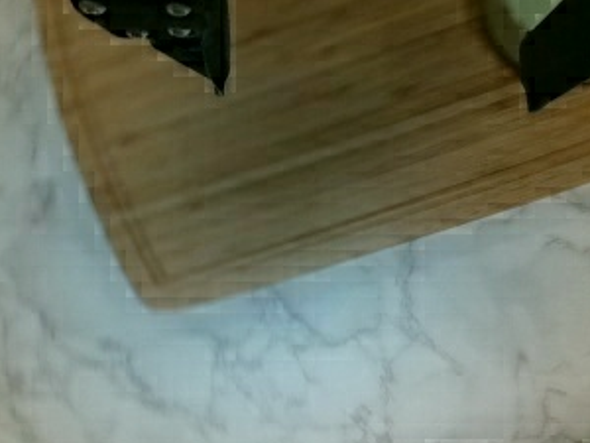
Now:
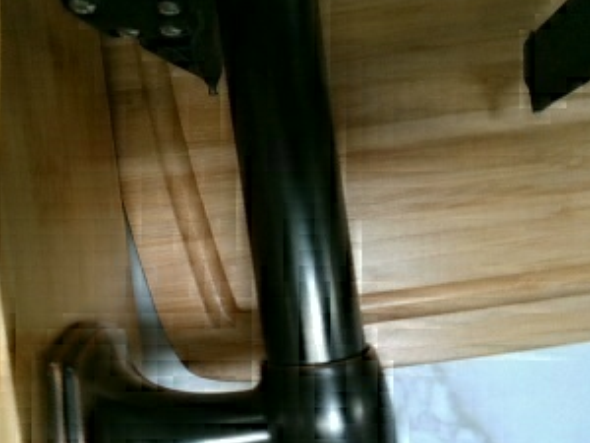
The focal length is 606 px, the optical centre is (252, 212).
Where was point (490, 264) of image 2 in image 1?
[286, 234]
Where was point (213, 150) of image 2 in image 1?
[144, 204]
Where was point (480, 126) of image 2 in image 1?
[269, 169]
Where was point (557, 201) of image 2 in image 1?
[312, 198]
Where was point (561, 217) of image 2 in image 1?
[316, 205]
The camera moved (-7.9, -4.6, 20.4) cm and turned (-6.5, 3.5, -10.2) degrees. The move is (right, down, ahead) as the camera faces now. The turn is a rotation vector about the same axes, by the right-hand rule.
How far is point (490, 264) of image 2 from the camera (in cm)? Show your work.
Match in image 1: (286, 234)
Lens distortion: small
Without the rotation = (286, 234) rotated by (6.5, -3.5, 10.2) degrees = (251, 168)
Parallax in x = 251 − 490 = -239 px
Pixels from centre = 251 − 252 = -1 px
Depth = (focal length × move right − pixels from centre × move ahead) ÷ parallax = (606 × (-7.9) − (-1) × 20.4) ÷ (-239) = (-4787.4 − (-20.4)) ÷ (-239) = -4767 ÷ (-239) = 19.9 cm
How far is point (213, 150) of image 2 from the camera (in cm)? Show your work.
Match in image 1: (144, 204)
Lens distortion: small
Without the rotation = (144, 204) rotated by (6.5, -3.5, 10.2) degrees = (114, 112)
Parallax in x = 114 − 213 = -99 px
Pixels from centre = 114 − 252 = -138 px
Depth = (focal length × move right − pixels from centre × move ahead) ÷ parallax = (606 × (-7.9) − (-138) × 20.4) ÷ (-99) = (-4787.4 − (-2815.2)) ÷ (-99) = -1972.2 ÷ (-99) = 19.9 cm
